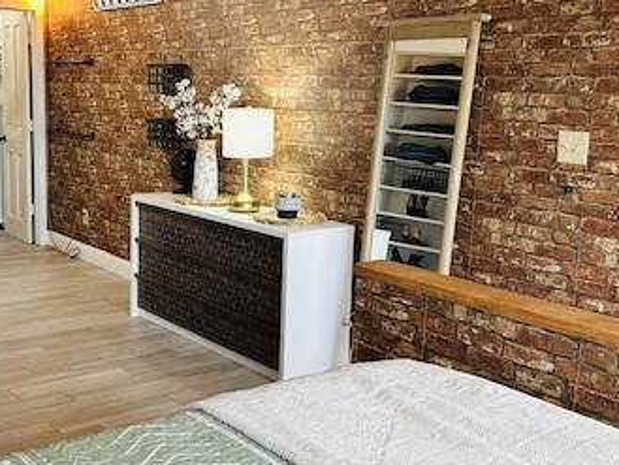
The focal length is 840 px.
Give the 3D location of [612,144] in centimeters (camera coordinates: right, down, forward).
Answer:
(114, -34, 330)

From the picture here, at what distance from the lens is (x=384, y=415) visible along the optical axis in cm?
207

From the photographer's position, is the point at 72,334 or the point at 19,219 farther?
the point at 19,219

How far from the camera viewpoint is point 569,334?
10.3 feet

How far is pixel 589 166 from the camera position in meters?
3.38

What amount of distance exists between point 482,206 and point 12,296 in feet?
11.7

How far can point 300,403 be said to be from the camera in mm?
2122

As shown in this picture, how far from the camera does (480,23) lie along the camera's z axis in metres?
3.71

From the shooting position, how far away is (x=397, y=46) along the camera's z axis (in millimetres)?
4078

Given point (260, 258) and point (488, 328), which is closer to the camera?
point (488, 328)

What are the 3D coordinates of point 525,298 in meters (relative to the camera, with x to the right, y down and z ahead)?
(0.87, 0.27, 3.50)

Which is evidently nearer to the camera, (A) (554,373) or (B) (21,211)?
(A) (554,373)

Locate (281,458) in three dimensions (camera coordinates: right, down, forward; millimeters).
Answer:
(-64, 497, 1859)

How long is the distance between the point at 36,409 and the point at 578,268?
2.44 metres

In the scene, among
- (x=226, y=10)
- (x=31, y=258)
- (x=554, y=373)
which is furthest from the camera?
(x=31, y=258)

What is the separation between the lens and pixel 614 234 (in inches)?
130

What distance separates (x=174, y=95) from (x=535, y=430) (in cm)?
418

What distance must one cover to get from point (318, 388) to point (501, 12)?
6.94ft

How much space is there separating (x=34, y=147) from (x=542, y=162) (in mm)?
5297

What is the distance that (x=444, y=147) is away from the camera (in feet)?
12.8

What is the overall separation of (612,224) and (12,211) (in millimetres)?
6318

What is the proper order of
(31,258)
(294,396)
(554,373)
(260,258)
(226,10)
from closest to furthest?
(294,396), (554,373), (260,258), (226,10), (31,258)

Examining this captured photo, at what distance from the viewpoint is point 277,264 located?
4298 mm
